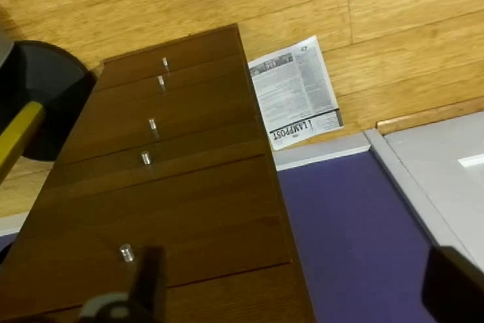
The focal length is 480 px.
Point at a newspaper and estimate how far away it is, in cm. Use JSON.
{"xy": [293, 87], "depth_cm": 128.8}
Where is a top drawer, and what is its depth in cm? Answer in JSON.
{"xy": [206, 46], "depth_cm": 109.4}
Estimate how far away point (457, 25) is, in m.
1.209
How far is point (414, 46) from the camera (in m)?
1.234
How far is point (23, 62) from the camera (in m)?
1.194
